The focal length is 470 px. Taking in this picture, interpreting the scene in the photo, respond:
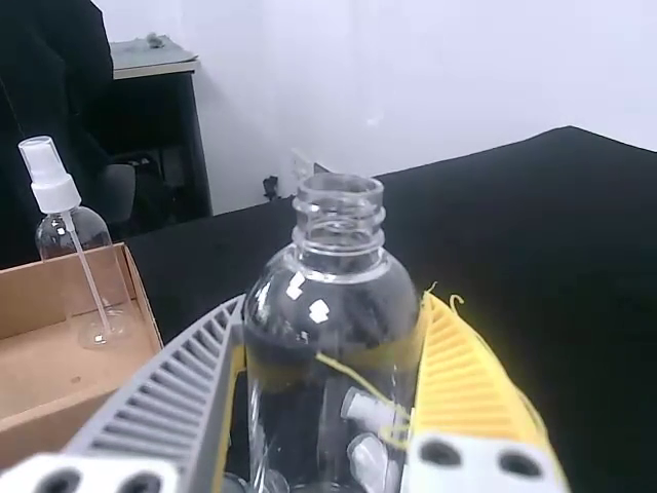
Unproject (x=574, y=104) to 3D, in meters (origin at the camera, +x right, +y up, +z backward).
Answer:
(0.442, 0.230, -0.801)

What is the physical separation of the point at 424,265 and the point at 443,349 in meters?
0.321

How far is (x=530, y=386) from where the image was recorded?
29.1cm

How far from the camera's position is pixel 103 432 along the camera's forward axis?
81 millimetres

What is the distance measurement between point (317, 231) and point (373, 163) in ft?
4.131

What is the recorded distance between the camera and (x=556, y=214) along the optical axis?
505 mm

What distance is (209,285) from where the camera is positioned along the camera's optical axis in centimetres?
40.7

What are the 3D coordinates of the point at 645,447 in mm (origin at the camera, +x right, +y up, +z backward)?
(177, -112, -250)

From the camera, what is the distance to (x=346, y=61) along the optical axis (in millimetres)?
1297

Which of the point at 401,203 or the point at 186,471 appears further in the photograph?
the point at 401,203

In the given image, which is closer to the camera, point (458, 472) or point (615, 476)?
point (458, 472)

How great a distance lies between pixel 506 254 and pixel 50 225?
36.8 centimetres

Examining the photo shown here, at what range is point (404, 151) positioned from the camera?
47.31 inches

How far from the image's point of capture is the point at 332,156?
1.508 metres

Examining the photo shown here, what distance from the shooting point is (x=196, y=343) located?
4.17 inches

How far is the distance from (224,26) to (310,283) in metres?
1.728

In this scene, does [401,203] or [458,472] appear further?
[401,203]
